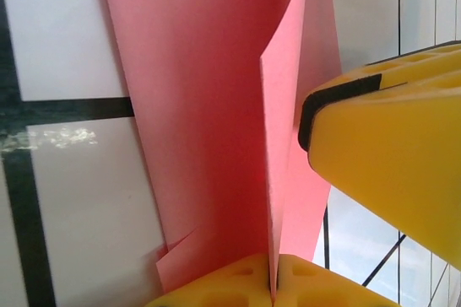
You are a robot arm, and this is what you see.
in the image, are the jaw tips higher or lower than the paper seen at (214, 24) lower
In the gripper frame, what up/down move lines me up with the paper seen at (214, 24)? up by 2.5 in
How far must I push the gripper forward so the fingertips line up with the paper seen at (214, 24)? 0.6 in
